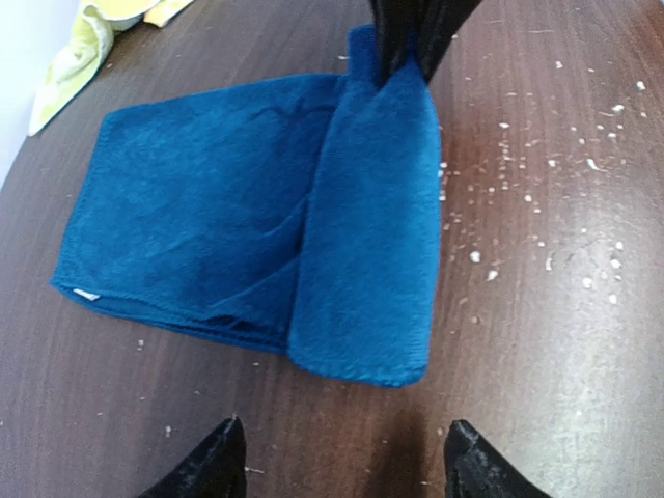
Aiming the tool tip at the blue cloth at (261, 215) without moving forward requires 37 mm left and 42 mm up.
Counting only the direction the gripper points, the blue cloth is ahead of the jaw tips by 84 mm.
